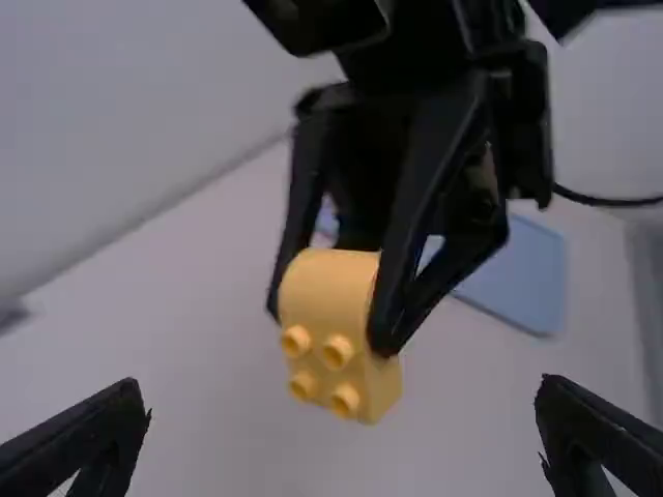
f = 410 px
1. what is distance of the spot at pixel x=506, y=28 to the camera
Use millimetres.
169 millimetres
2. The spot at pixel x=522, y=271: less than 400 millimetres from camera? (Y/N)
N
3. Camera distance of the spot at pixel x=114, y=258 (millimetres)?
499 millimetres
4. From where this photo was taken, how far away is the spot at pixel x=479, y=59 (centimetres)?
13.6 centimetres
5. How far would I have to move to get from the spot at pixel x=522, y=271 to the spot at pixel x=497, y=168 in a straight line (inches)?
21.5 inches
